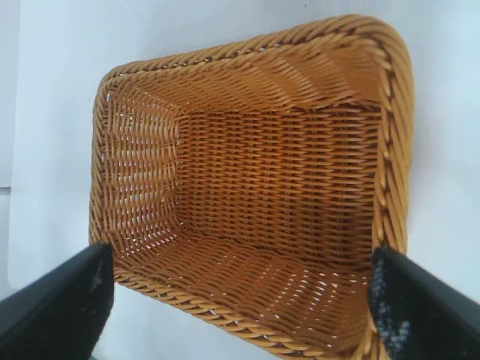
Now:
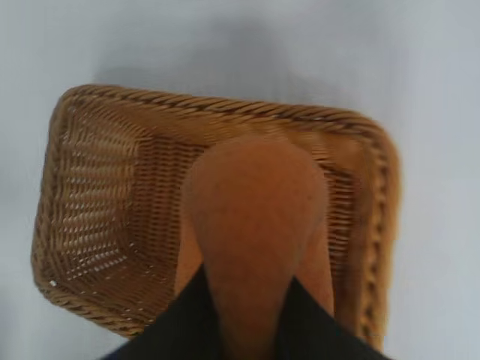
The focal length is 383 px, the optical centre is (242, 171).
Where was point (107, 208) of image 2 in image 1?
[155, 190]
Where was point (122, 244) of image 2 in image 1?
[173, 223]
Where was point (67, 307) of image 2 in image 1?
[119, 280]
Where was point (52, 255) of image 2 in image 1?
[107, 235]
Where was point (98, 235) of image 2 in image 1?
[149, 215]
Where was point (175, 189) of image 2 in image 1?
[213, 161]
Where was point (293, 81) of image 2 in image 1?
hidden
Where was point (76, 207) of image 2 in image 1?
[126, 189]
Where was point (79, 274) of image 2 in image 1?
[132, 252]
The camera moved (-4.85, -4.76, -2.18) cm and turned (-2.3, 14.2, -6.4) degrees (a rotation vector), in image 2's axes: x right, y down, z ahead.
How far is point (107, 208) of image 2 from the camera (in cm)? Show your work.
Same point in image 1: (155, 190)
Lens distortion: small
Corrected for the turn = (155, 190) rotated by (2.3, -14.2, 6.4) degrees = (46, 159)
Shift in x = 46 − 107 = -61 px
Pixels from centre = 46 − 242 = -196 px
Depth = (focal length × move right − pixels from centre × move ahead) / shift = (383 × (-4.85) − (-196) × (-2.18)) / (-61) = (-1857.55 − 427.28) / (-61) = -2284.83 / (-61) = 37.5 cm
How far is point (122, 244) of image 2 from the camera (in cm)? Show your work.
Same point in image 1: (173, 223)
Lens distortion: small
Corrected for the turn = (173, 223) rotated by (2.3, -14.2, 6.4) degrees = (64, 197)
Shift in x = 64 − 122 = -58 px
Pixels from centre = 64 − 242 = -178 px
Depth = (focal length × move right − pixels from centre × move ahead) / shift = (383 × (-4.85) − (-178) × (-2.18)) / (-58) = (-1857.55 − 388.04) / (-58) = -2245.59 / (-58) = 38.7 cm
